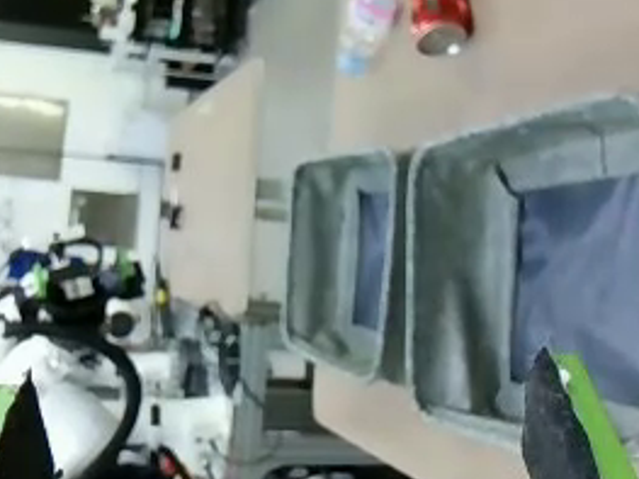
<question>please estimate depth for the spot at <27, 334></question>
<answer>1010mm</answer>
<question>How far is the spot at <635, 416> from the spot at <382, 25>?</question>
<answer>582mm</answer>
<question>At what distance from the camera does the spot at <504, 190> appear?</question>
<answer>723mm</answer>
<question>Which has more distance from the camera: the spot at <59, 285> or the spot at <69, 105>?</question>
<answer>The spot at <69, 105></answer>
